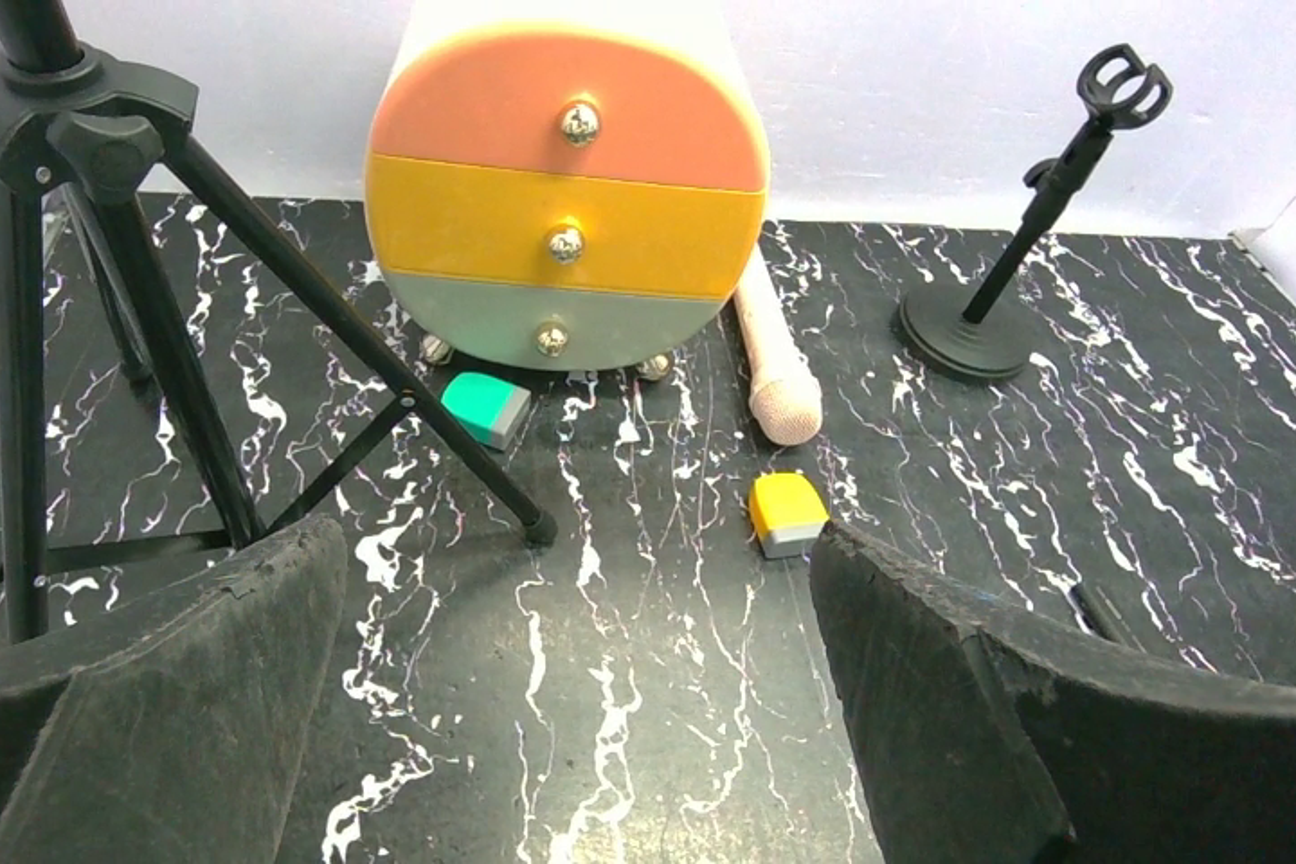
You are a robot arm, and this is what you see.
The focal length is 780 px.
The width of the small yellow block @ 785,504 is 0.05 m.
Of the small yellow block @ 785,504 and the stand @ 76,117, the more distant from the viewpoint is the small yellow block.
